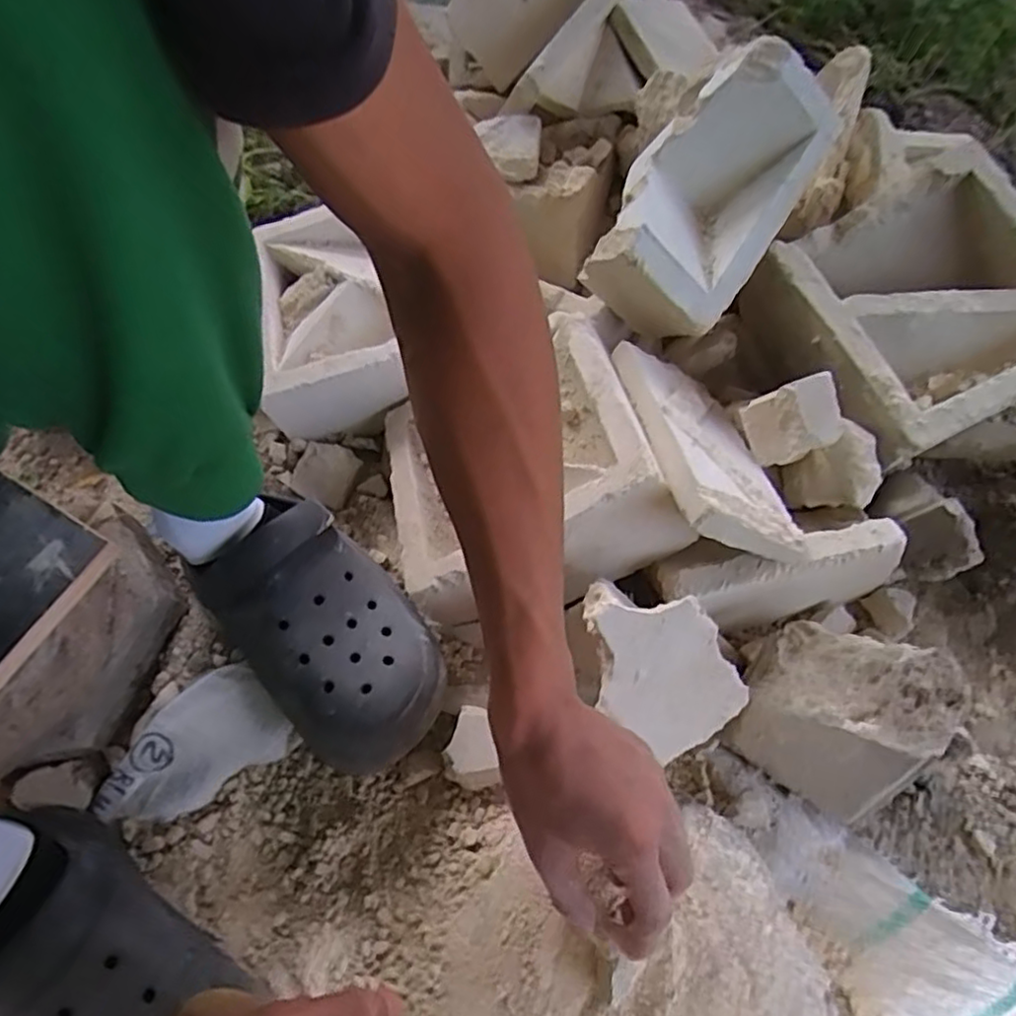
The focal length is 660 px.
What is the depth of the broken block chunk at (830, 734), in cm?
43.4
